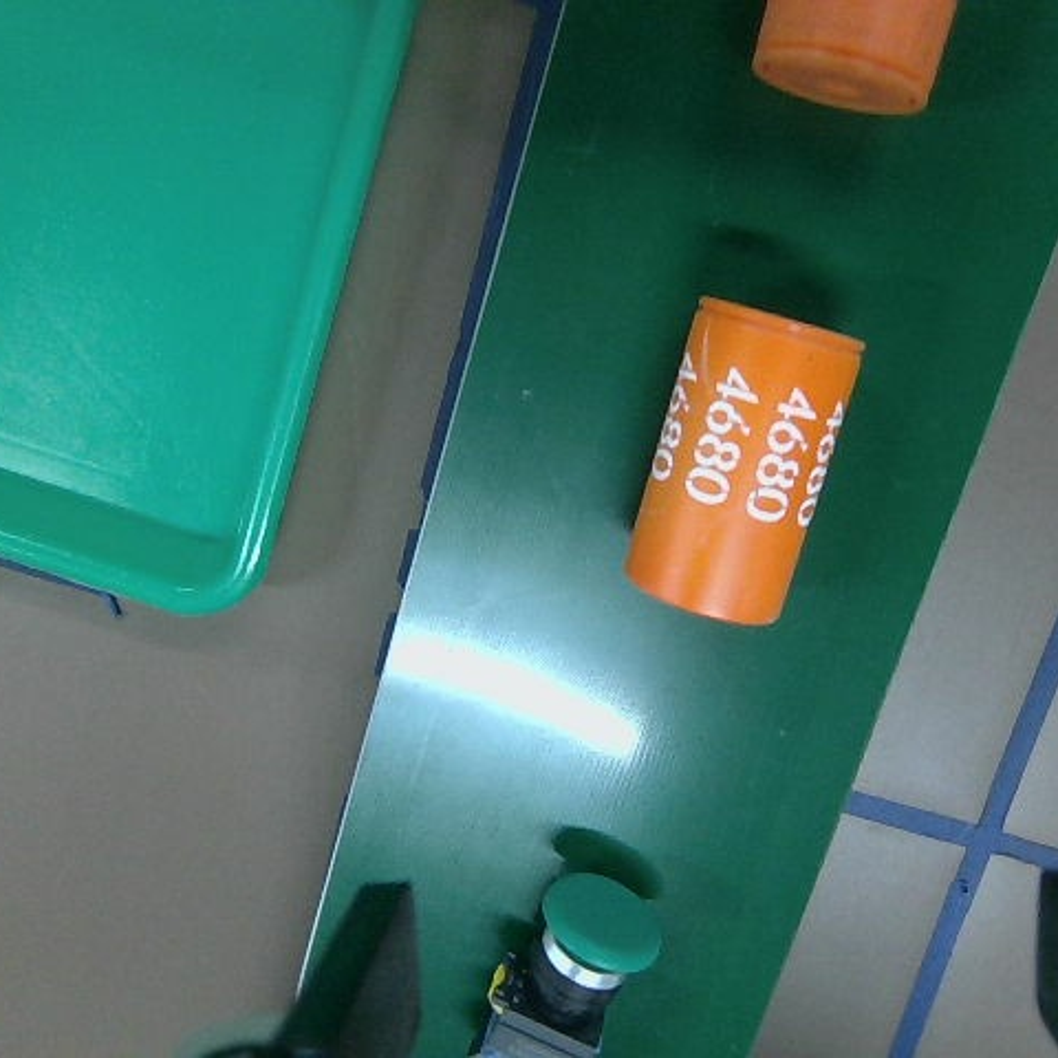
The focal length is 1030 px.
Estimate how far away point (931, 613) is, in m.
0.382
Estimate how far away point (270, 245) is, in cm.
35.6
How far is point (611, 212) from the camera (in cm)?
28.7
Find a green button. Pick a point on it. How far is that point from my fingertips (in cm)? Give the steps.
Where the fingertips would meet: at (719, 898), depth ≈ 16.0 cm
Green button: at (602, 924), depth ≈ 31.5 cm
Ahead = object depth - fingertip depth = 31.5 - 16.0 = 15.5 cm
Right of the fingertips ≈ -2.4 cm
Down from the fingertips ≈ 6.4 cm
Total distance = √(ahead² + right² + down²) = √(15.5² + (-2.4)² + 6.4²) = 16.9 cm
